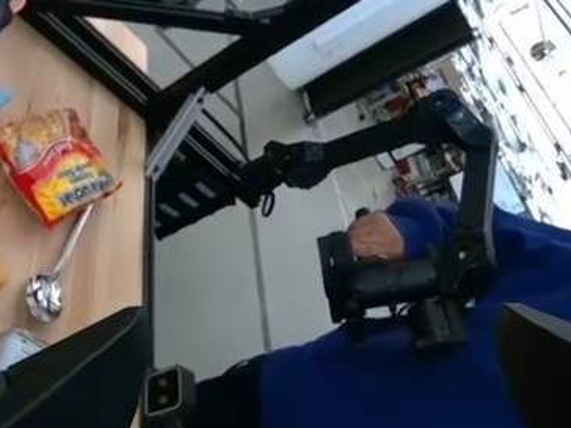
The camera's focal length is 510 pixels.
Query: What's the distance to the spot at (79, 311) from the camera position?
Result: 499 mm
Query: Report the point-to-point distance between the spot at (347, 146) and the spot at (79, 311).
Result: 504 mm
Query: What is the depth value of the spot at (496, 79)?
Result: 4595 mm
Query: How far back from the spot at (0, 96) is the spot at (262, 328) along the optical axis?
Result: 2028 mm
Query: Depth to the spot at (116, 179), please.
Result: 649 mm
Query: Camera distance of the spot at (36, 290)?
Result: 447 mm
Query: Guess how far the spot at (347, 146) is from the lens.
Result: 842 mm
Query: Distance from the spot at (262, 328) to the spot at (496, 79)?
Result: 3368 mm
